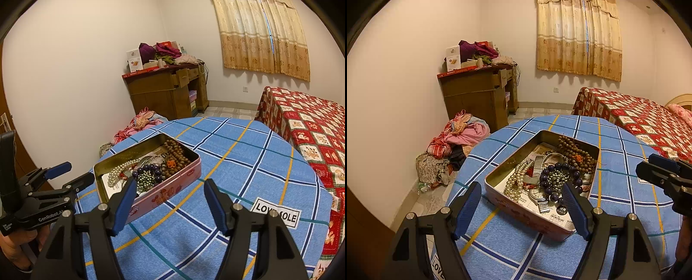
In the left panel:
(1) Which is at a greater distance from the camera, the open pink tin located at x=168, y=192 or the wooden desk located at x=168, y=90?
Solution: The wooden desk
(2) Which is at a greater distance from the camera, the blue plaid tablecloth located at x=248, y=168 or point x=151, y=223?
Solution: The blue plaid tablecloth located at x=248, y=168
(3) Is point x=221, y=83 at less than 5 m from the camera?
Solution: Yes
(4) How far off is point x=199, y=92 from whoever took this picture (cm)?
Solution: 180.9 cm
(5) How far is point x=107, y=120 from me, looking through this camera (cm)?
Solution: 122.7 cm
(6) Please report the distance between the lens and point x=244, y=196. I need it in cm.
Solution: 19.3 cm
